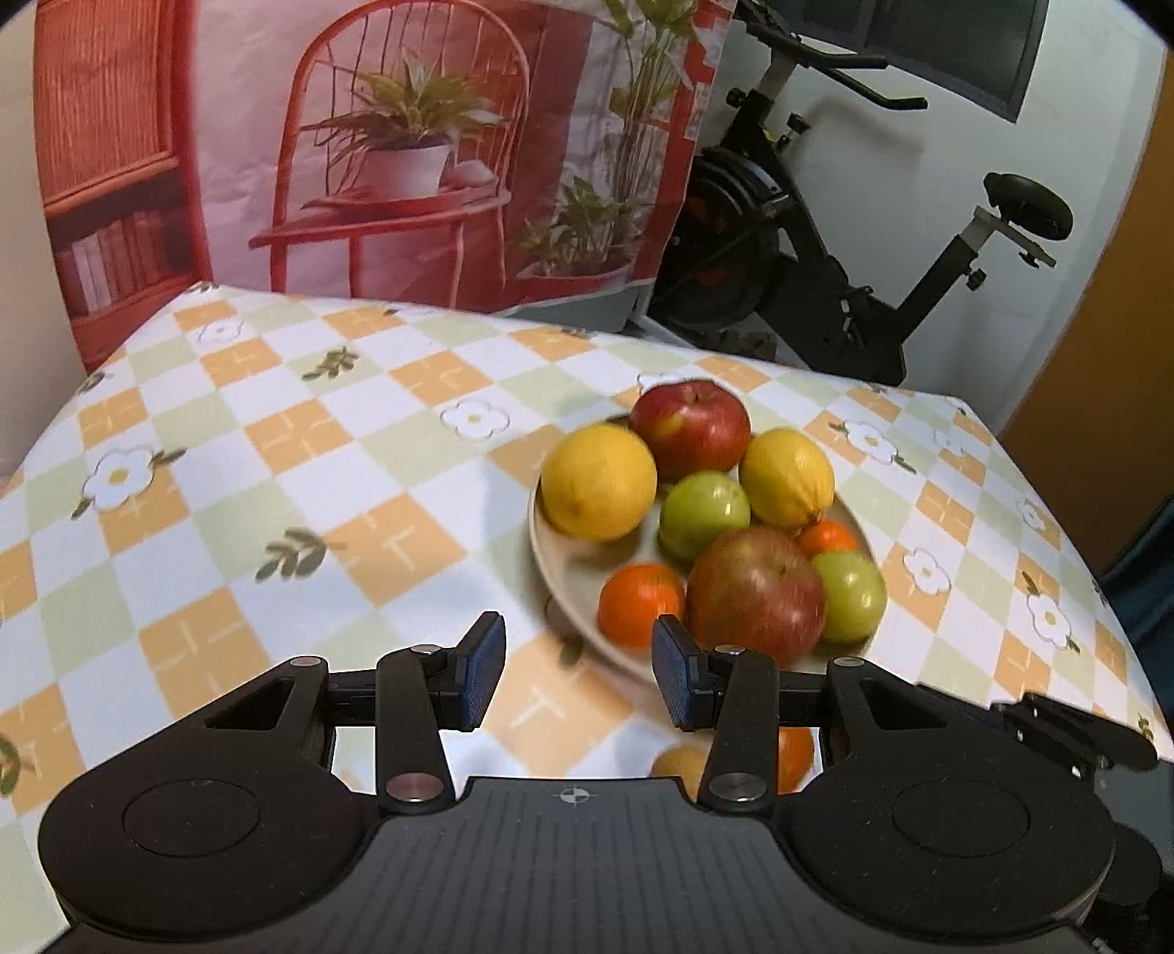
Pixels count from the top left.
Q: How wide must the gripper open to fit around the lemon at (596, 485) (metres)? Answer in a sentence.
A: The physical width of the lemon at (596, 485) comes out to 0.057 m.
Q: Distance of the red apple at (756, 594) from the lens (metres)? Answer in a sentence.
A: Looking through the camera, the red apple at (756, 594) is about 0.207 m away.
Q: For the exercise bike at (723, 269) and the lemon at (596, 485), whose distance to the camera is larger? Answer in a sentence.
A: Ranking the exercise bike at (723, 269) and the lemon at (596, 485) by depth, the farther comes out as the exercise bike.
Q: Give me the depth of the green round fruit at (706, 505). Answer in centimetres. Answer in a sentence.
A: The camera is separated from the green round fruit at (706, 505) by 25.7 cm.
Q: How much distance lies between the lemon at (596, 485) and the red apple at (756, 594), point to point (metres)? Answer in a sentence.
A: The estimated distance from the red apple at (756, 594) to the lemon at (596, 485) is 0.088 m.
